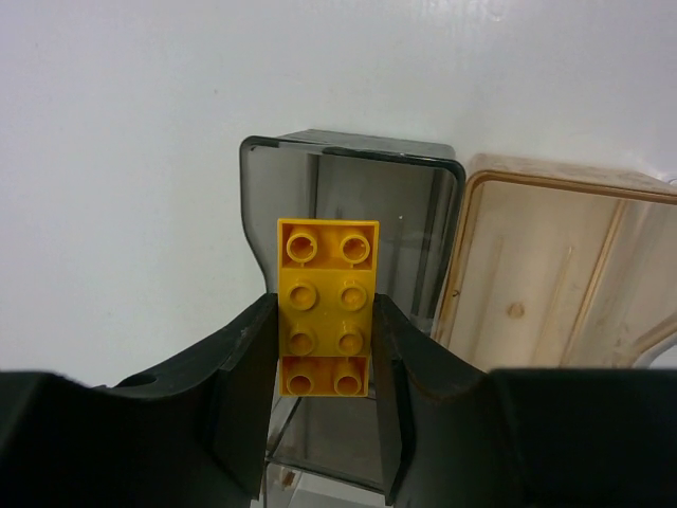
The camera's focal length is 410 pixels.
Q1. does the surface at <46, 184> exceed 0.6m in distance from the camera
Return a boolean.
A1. False

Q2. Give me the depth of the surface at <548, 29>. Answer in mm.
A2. Somewhere near 166mm.

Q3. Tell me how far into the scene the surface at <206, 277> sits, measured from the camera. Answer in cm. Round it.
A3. 26cm from the camera.

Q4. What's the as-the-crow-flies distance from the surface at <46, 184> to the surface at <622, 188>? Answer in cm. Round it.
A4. Close to 33cm.

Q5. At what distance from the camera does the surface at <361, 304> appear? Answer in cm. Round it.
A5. I'd estimate 13cm.

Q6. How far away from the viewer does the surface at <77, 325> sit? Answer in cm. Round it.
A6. I'd estimate 31cm.

